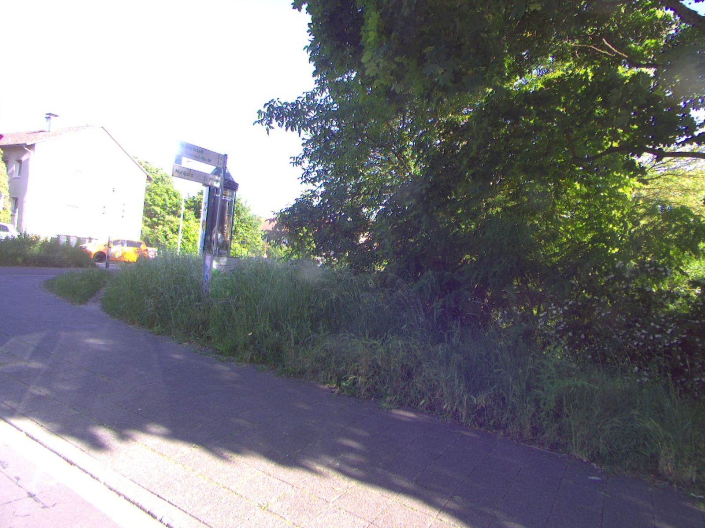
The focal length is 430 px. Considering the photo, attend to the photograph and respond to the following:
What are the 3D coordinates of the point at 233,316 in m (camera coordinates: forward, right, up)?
(6.84, -1.86, -0.79)

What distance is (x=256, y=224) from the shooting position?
46.6 metres

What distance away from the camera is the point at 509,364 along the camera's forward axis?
5.17 meters

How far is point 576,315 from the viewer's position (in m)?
6.93

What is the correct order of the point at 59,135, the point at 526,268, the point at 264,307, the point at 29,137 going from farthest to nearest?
the point at 29,137
the point at 59,135
the point at 526,268
the point at 264,307

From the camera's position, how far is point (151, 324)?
7318 mm

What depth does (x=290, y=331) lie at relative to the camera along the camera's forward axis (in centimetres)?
633

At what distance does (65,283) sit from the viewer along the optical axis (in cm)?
985

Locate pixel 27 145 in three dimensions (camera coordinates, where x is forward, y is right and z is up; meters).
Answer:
(32.27, -23.53, 8.24)

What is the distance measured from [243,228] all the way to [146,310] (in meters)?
39.1

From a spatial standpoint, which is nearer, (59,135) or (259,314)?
(259,314)

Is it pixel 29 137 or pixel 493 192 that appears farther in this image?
pixel 29 137

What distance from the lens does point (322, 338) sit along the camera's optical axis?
18.8 ft

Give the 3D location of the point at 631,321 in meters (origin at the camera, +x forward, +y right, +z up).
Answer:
(7.00, 4.57, -0.91)

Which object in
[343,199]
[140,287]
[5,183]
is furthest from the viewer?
[5,183]

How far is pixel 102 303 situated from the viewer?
359 inches

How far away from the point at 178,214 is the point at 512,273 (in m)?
39.2

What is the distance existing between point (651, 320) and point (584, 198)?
753 centimetres

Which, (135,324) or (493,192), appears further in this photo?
(135,324)

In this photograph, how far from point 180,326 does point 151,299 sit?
1.08 m

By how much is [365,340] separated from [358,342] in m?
0.84

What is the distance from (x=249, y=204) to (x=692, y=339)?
4164cm

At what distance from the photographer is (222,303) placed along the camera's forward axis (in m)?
7.18
